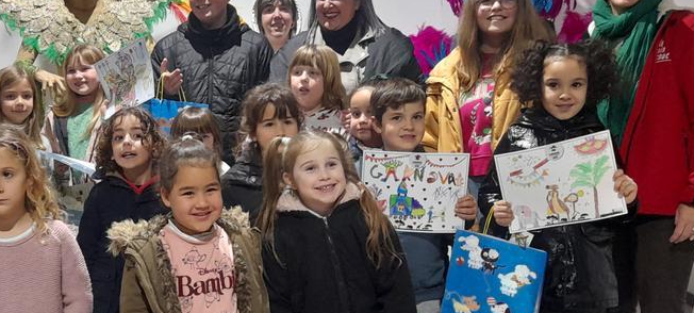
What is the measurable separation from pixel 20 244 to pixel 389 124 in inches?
51.2

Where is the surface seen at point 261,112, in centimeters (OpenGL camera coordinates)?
(-29, 15, -282)

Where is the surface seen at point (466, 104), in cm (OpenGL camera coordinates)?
(44, 19, -318)

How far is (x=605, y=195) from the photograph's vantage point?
9.02ft

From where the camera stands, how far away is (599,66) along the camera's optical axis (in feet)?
9.34

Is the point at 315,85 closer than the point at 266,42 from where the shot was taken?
Yes

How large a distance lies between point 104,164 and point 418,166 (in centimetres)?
104

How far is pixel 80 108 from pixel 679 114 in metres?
2.35

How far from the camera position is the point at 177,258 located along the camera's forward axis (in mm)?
2228

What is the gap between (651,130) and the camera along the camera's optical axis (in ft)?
9.85

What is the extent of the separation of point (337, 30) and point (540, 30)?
90cm

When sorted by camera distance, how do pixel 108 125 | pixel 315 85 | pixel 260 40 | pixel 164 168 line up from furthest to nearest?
pixel 260 40
pixel 315 85
pixel 108 125
pixel 164 168

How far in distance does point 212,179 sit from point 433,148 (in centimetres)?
119

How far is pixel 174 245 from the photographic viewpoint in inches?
88.1

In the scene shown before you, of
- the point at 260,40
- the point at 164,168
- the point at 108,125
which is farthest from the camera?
the point at 260,40

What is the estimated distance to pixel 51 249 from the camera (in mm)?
2247

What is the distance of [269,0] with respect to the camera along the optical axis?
12.7 ft

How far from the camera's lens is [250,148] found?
285 centimetres

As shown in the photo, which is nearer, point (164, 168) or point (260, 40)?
point (164, 168)

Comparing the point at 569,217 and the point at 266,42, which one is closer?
the point at 569,217

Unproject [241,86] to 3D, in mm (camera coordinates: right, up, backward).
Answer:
(-479, 315, -3725)

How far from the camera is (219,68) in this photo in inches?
146

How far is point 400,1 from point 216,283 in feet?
11.1
